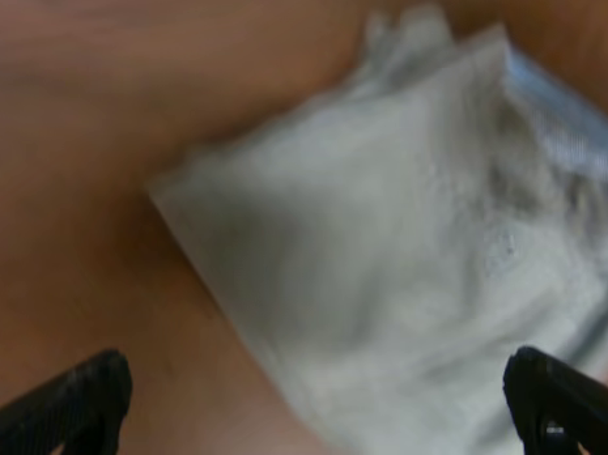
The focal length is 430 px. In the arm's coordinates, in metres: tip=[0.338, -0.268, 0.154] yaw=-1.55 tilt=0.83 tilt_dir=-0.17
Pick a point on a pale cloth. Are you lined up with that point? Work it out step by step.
Pale cloth: pixel (437, 224)
Where the gripper would land if it went straight down: (259, 374)
Error right in the image ≈ 0.117 m
Error up in the image ≈ 0.101 m
Image right, in the arm's axes = (cos(yaw), sin(yaw)) = (cos(-1.55), sin(-1.55)) = (0.021, -1.000)
Image up, in the arm's axes = (-sin(yaw), cos(yaw)) = (1.000, 0.021)
Move = error right × image right + error up × image up = 0.117 × (0.021, -1.000) + 0.101 × (1.000, 0.021) = (0.103, -0.115) m
Goal = tip + move = (0.338, -0.268) + (0.103, -0.115) = (0.441, -0.383) m
Distance to move = √(0.103² + (-0.115)²) = 0.154 m
Lined up (within 0.02 m)? 0.154 ≥ 0.02, so no
